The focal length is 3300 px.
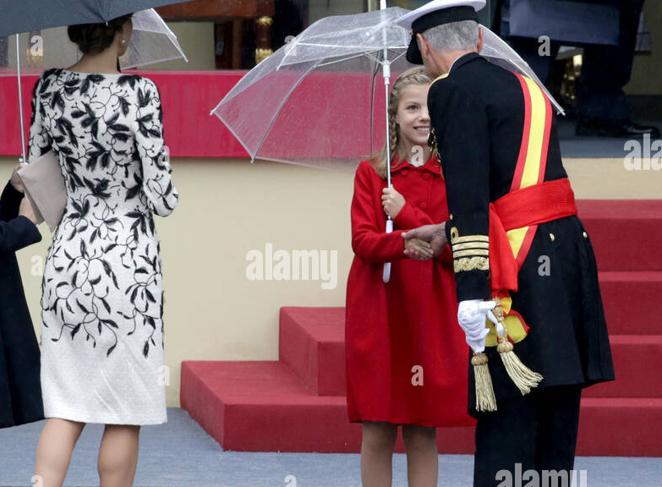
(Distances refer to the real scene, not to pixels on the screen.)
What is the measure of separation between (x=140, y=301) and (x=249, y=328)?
622 centimetres

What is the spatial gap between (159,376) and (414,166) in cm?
140

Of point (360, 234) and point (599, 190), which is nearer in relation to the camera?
point (360, 234)

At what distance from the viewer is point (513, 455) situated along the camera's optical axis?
9786 millimetres

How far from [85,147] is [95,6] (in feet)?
2.20

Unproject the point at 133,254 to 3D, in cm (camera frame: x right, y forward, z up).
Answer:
(-59, 977, -3)

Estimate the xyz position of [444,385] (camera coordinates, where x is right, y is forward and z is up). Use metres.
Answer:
(0.36, 10.54, -0.45)

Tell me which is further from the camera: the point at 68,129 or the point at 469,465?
the point at 469,465

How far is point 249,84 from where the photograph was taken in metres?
11.8

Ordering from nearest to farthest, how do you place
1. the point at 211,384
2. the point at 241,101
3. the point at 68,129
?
the point at 68,129 < the point at 241,101 < the point at 211,384

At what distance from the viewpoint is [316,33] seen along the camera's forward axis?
11508 millimetres

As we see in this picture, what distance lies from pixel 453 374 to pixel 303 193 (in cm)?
544

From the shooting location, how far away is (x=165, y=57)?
1168 cm

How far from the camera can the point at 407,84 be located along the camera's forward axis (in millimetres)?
10734

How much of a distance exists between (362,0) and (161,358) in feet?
21.1

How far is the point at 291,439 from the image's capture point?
43.5ft

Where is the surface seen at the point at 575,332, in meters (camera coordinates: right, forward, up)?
(0.73, 9.87, -0.27)

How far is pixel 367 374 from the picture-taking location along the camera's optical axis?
1068cm

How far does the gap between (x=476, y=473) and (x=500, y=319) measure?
582 millimetres

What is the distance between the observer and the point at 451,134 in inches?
379

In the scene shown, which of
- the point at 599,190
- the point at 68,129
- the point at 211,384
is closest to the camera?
the point at 68,129

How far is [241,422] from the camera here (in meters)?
13.2

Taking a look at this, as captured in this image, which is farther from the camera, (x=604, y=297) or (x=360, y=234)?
(x=604, y=297)
